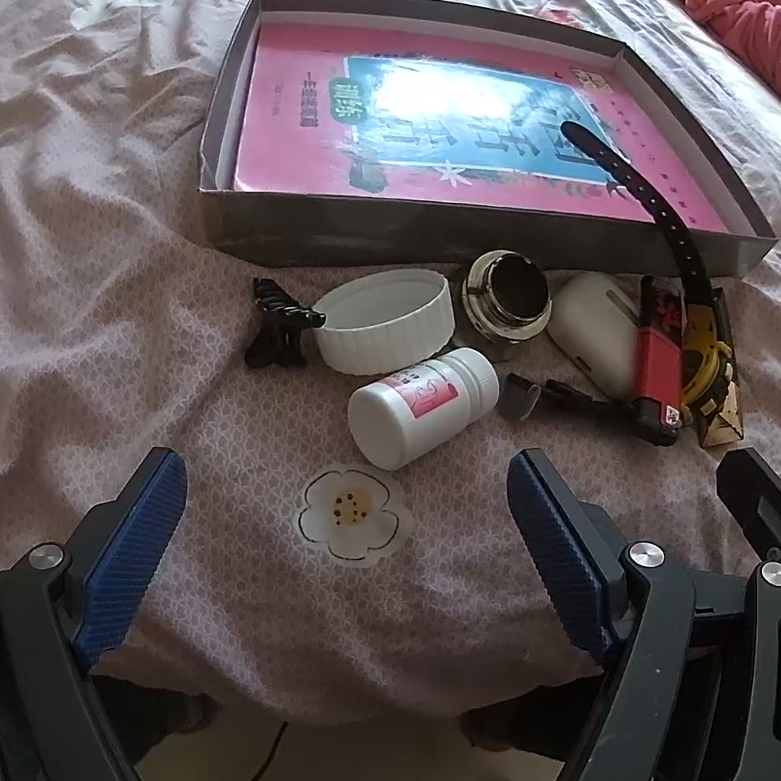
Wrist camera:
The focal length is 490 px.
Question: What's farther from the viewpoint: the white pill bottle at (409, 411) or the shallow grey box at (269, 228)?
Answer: The shallow grey box, I'd say.

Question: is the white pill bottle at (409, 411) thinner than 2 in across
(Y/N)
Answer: Y

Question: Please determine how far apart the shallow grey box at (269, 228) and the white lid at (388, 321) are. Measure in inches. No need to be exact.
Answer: Straight line: 2 in.

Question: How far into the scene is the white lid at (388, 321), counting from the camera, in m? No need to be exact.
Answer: It's roughly 0.16 m from the lens.

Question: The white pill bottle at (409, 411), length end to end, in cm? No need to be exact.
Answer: I'd say 5 cm.

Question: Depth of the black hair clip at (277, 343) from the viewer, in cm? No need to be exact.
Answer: The camera is 17 cm from the black hair clip at (277, 343).

